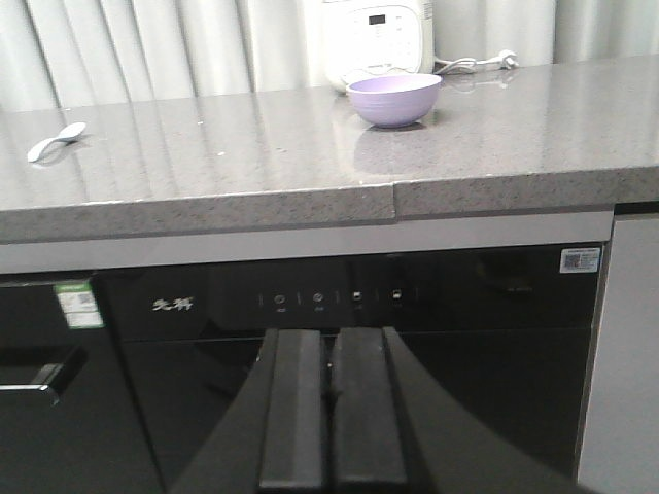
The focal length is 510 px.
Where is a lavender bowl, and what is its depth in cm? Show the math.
Location: (387, 100)
Opposite edges: (350, 100), (435, 100)
Size in the image = 435 - 350 = 85 px
Physical size ≈ 11.7 cm
Distance from the camera = focal length · physical size / size in the image = 510 · 11.7 / 85 = 70.2 cm
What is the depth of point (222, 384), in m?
0.689
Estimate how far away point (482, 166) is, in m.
0.545
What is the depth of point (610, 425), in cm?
64.3
